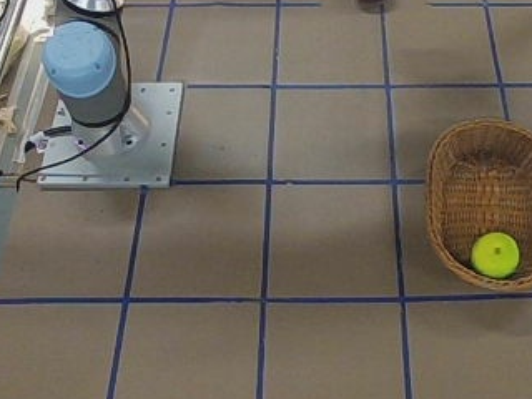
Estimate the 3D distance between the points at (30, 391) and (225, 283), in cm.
35.2
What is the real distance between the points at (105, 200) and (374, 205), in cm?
51.1
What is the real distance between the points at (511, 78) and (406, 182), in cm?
35.1
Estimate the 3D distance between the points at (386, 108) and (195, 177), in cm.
41.2
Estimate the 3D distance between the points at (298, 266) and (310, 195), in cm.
15.0
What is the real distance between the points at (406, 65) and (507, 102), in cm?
22.9
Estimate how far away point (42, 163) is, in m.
1.191
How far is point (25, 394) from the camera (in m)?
0.987
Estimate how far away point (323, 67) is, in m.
1.329
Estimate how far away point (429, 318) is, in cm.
104.7
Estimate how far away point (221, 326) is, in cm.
104.4
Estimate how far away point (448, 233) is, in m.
1.104
